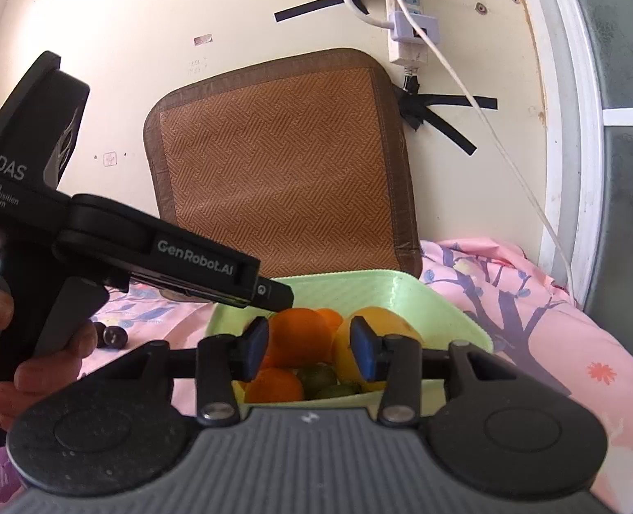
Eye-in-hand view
Input: In terms of depth, which comes first from the camera: the yellow fruit located at (384, 322) or the spot at (410, 383)?
Output: The spot at (410, 383)
Input: Judging from the image, how far is the yellow fruit located at (384, 322) from the spot at (425, 119) (centimetres)?
Output: 34 cm
Input: Kindly provide the distance between the spot at (455, 316) and the spot at (262, 155). I need it in centimetres.
Output: 33 cm
Input: Which is more close to camera, the spot at (455, 316) or the spot at (262, 155)?
Output: The spot at (455, 316)
Input: distance camera the spot at (433, 396)
I need it in centimetres.
Output: 12 cm
Input: The spot at (167, 190) closer than 20 cm to the lens? Return a boolean.
Output: False
Input: What is the depth value of the spot at (475, 125) (centimetres)?
Output: 39 cm
